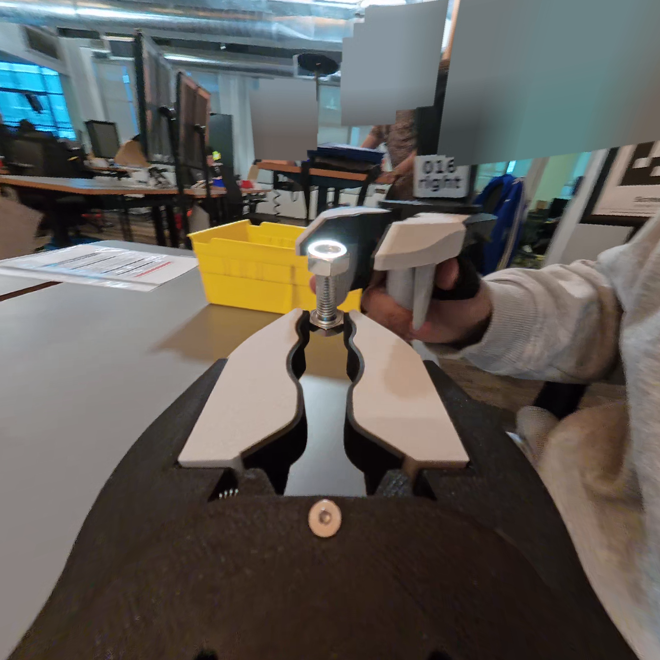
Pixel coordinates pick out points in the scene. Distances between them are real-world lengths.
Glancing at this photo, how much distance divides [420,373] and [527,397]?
1797 millimetres

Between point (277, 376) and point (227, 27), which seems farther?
point (227, 27)

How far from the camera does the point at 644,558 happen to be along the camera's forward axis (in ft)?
0.524

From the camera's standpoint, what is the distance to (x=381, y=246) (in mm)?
109

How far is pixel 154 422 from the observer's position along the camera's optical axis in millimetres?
72

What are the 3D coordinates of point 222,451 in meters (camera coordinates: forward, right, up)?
(0.065, -0.025, -0.029)

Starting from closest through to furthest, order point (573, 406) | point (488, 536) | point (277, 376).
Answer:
point (488, 536) < point (277, 376) < point (573, 406)

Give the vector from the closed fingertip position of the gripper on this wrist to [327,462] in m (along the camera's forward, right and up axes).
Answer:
(0.062, 0.000, -0.108)

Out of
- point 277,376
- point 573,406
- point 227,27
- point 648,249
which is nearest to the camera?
point 277,376

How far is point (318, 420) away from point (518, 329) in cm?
18.6

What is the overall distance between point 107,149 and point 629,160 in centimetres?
386.7

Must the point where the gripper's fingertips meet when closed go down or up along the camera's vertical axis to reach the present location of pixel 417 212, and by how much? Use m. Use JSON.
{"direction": "up", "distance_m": 0.070}

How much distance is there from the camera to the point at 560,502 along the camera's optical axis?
20.1cm

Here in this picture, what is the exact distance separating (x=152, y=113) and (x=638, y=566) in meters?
1.308

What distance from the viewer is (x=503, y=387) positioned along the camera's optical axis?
1.571 metres

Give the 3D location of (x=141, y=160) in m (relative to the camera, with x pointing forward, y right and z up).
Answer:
(2.246, -1.527, 1.379)

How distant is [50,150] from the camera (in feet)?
8.868

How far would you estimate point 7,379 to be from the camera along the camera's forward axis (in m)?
0.246

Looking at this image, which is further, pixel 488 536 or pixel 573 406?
pixel 573 406

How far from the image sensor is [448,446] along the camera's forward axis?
0.066 metres

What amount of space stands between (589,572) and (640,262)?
23.4cm

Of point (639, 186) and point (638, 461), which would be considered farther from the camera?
point (639, 186)

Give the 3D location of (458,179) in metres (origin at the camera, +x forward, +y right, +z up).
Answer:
(0.203, 0.094, 0.111)

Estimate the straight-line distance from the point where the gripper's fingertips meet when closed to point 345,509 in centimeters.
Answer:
10.2

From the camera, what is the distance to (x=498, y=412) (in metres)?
1.371

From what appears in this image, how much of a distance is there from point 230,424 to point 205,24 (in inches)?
239.07

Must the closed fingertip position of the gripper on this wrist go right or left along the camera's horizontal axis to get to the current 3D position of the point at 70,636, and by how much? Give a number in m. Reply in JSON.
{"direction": "left", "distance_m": 0.034}
